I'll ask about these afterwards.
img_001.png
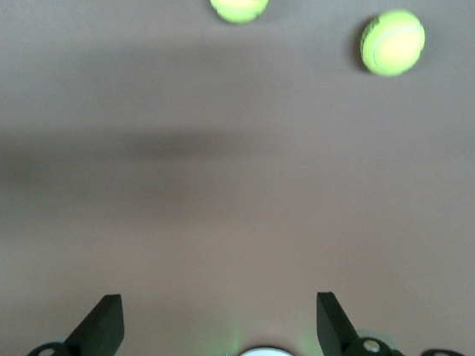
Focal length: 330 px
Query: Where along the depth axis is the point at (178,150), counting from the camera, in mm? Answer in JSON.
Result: {"result_mm": 491}
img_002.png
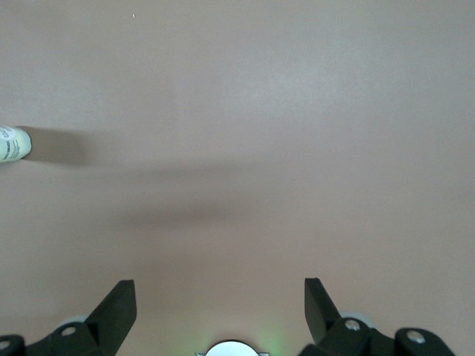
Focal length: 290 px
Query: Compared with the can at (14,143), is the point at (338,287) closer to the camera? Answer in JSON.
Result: {"result": false}
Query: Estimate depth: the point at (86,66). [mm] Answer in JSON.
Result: {"result_mm": 593}
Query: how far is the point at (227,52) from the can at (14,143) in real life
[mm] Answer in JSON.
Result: {"result_mm": 463}
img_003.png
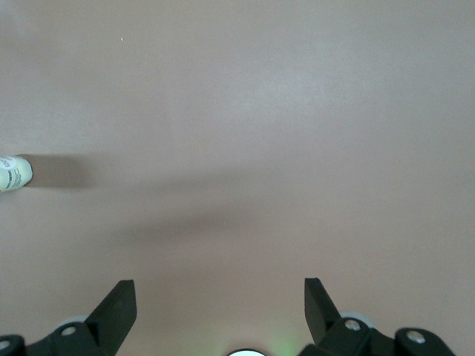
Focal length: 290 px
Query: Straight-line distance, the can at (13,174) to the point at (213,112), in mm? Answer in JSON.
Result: {"result_mm": 425}
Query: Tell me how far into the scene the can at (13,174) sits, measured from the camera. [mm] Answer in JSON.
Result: {"result_mm": 576}
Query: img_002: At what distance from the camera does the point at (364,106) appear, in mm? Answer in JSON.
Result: {"result_mm": 591}
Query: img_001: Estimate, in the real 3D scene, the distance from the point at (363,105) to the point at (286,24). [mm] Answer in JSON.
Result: {"result_mm": 146}
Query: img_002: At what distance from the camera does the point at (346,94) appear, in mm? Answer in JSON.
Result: {"result_mm": 587}
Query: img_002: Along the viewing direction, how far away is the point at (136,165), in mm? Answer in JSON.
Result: {"result_mm": 634}
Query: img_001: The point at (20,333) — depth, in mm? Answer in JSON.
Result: {"result_mm": 725}
